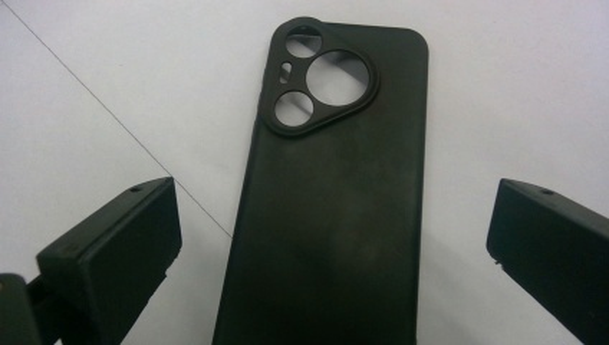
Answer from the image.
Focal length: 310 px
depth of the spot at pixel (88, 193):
0.15 m
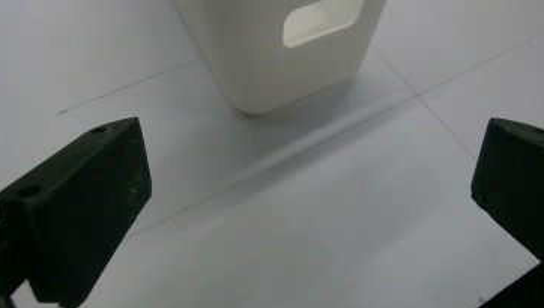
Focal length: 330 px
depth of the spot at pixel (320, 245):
0.16 m
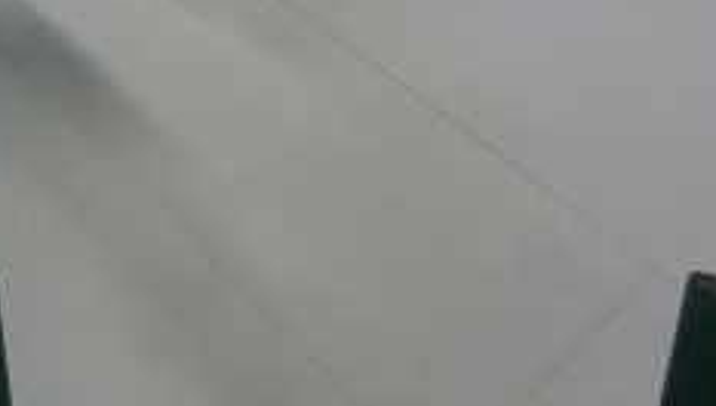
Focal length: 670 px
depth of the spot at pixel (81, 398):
0.18 m
